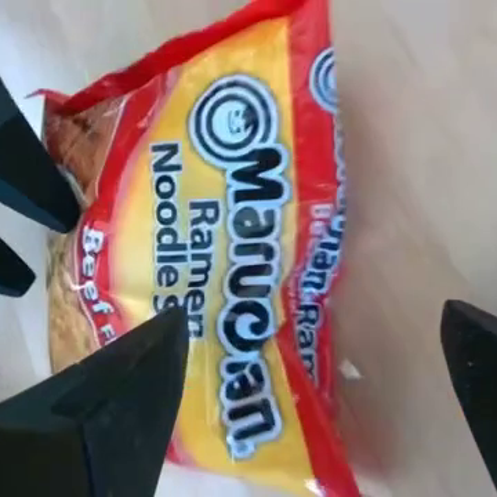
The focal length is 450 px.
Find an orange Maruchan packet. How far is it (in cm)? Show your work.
Position in the image: (195, 140)
Edge pixels: (188, 35), (207, 469)
Span in the image = √((207 - 188)² + (469 - 35)²) = 434 px
Actual span ≈ 11.5 cm
Distance from the camera = focal length × actual span / span in the image = 450 × 11.5 / 434 = 11.9 cm
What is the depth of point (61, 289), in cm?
14.6
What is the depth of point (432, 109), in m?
0.120
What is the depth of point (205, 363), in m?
0.115
